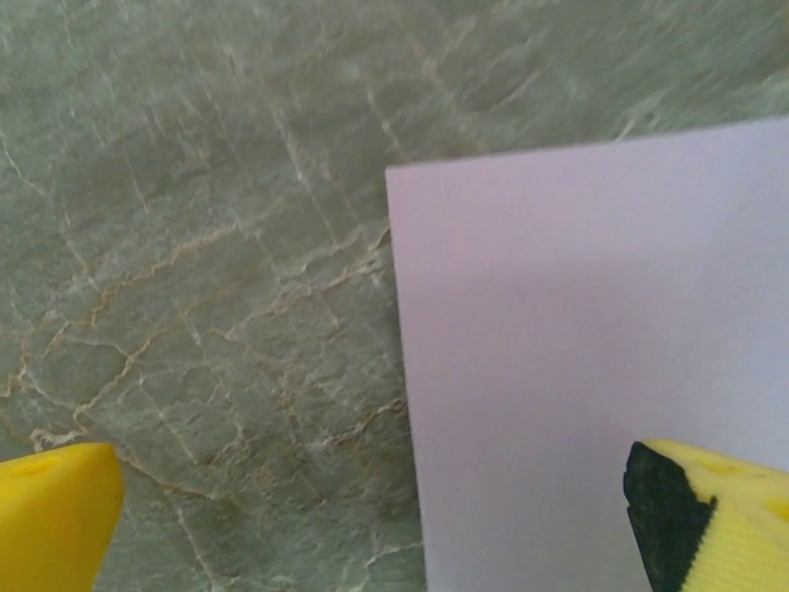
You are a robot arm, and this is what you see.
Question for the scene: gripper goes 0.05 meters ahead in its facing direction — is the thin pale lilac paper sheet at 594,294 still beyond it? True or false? false
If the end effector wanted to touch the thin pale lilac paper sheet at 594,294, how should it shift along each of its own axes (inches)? 1.8 inches right, then 0.9 inches up, then 1.0 inches forward
